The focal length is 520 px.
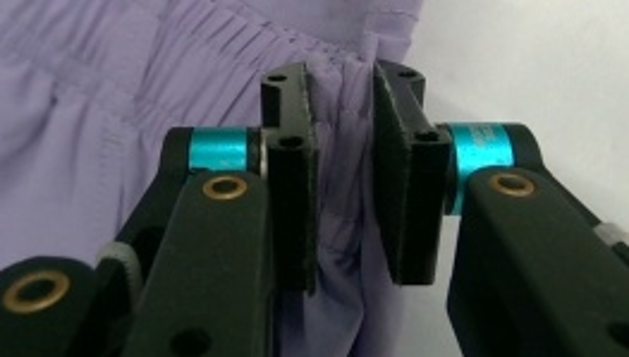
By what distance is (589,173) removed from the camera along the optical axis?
0.384 feet

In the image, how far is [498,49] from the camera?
13.3 cm

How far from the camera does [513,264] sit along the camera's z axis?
0.06m

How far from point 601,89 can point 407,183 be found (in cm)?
6.9

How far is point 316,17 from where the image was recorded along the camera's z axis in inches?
5.66

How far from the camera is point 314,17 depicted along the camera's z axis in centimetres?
14.4

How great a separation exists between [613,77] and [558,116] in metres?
0.02

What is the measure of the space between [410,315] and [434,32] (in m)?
0.07

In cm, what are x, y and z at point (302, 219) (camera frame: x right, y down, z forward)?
(-0.2, 0.6, 8.2)

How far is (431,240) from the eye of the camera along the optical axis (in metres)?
0.09

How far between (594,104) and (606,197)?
0.02 metres

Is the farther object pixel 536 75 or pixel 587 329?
pixel 536 75

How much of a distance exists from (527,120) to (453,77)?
0.069 ft

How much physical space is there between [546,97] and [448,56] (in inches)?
1.02

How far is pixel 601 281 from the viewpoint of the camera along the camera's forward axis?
59 mm

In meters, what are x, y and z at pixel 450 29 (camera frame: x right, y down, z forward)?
(0.036, -0.040, 0.138)

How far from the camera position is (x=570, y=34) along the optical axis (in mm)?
129

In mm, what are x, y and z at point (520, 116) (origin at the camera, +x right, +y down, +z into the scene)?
(49, -15, 125)

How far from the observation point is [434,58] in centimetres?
13.5
